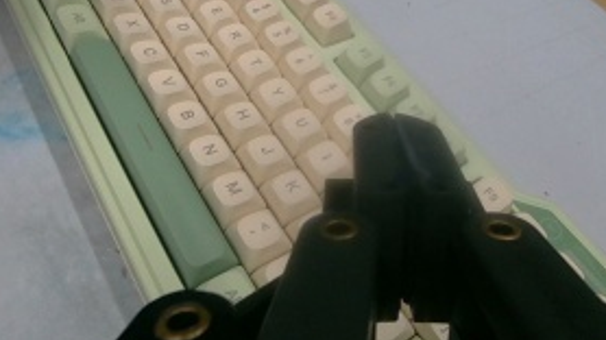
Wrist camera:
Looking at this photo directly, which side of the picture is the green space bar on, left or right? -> left
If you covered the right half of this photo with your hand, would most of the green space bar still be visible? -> yes
